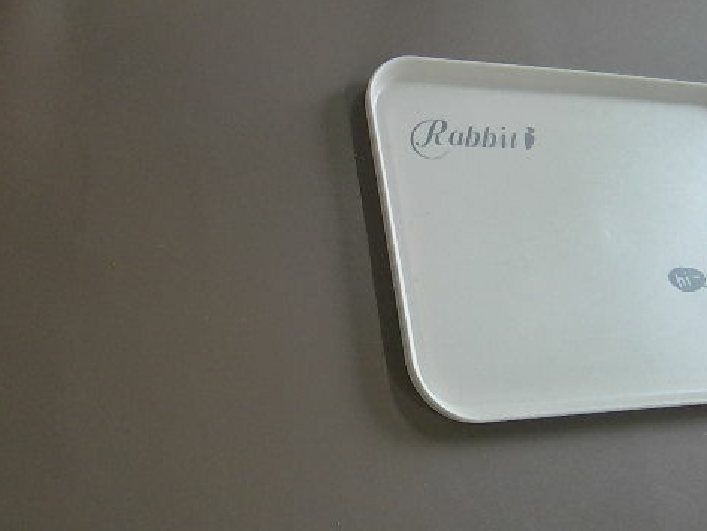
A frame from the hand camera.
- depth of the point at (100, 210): 34.2 centimetres.
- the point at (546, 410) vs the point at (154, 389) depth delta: 5.6 centimetres.
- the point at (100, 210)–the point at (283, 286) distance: 9.9 centimetres.
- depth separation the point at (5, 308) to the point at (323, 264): 6.1 centimetres.
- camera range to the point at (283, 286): 35.9 centimetres.
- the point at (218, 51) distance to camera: 40.0 centimetres.
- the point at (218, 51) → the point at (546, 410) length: 27.0 centimetres.
